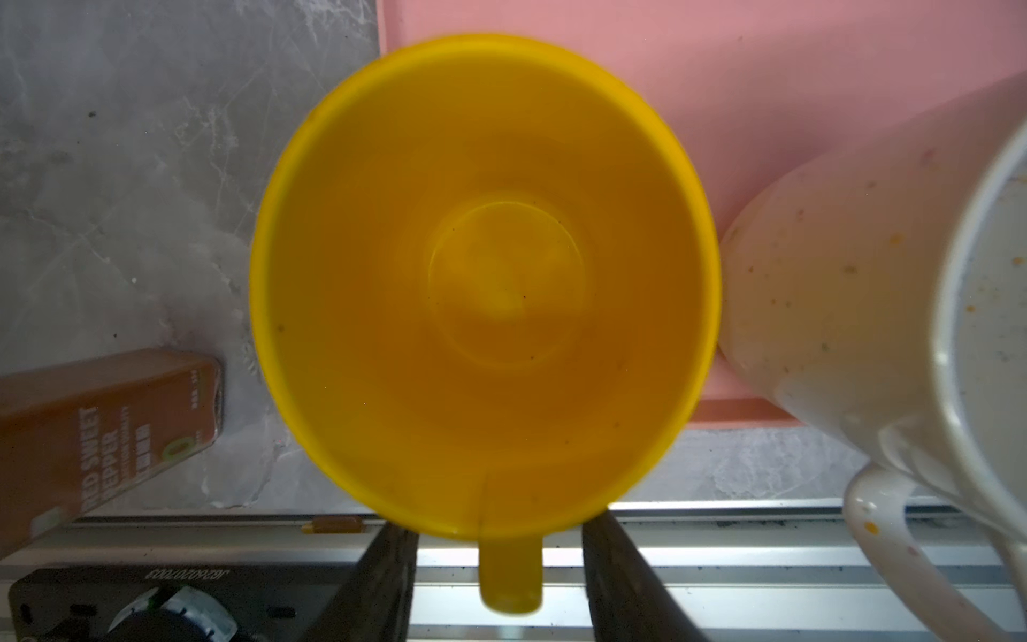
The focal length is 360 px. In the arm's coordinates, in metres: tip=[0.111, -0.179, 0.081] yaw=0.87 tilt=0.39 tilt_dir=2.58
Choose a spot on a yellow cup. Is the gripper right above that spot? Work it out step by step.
Yellow cup: at (487, 268)
Spot straight below the gripper: (497, 523)
Offset right in the image ≈ -0.007 m
Offset up in the image ≈ 0.064 m
Image right, in the arm's axes = (cos(yaw), sin(yaw)) = (cos(0.87), sin(0.87)) = (0.645, 0.764)
Image up, in the arm's axes = (-sin(yaw), cos(yaw)) = (-0.764, 0.645)
Move = offset right × image right + offset up × image up = -0.007 × (0.645, 0.764) + 0.064 × (-0.764, 0.645) = (-0.053, 0.036) m
New position = tip + move = (0.111, -0.179) + (-0.053, 0.036) = (0.058, -0.143) m
Length of the move = √((-0.053)² + 0.036²) = 0.064 m
Lined up (within 0.02 m)? 0.064 ≥ 0.02, so no
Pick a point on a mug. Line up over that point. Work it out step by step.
Mug: at (875, 252)
Spot straight below the gripper: (497, 523)
Offset right in the image ≈ 0.076 m
Offset up in the image ≈ 0.064 m
Image right, in the arm's axes = (cos(yaw), sin(yaw)) = (cos(0.87), sin(0.87)) = (0.645, 0.764)
Image up, in the arm's axes = (-sin(yaw), cos(yaw)) = (-0.764, 0.645)
Move = offset right × image right + offset up × image up = 0.076 × (0.645, 0.764) + 0.064 × (-0.764, 0.645) = (0.000, 0.099) m
New position = tip + move = (0.111, -0.179) + (0.000, 0.099) = (0.111, -0.080) m
Length of the move = √(0.000² + 0.099²) = 0.099 m
Lined up before moving (within 0.02 m)? 0.099 ≥ 0.02, so no
